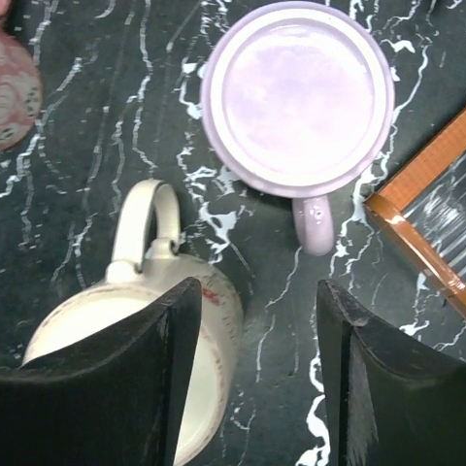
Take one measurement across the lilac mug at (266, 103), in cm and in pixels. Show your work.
Actual span ≈ 9.9 cm
Opposite edges: (205, 72), (375, 158)
Apparent span = √((375 - 205)² + (158 - 72)²) = 191 px
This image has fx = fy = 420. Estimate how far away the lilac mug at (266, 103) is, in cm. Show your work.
Distance from the camera = focal length × actual span / apparent span = 420 × 9.9 / 191 = 21.8 cm
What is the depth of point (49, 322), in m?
0.202
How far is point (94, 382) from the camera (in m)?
0.063
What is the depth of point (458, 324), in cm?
32.1
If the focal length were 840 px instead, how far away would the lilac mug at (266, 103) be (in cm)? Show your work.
Distance from the camera = focal length × actual span / apparent span = 840 × 9.9 / 191 = 43.5 cm
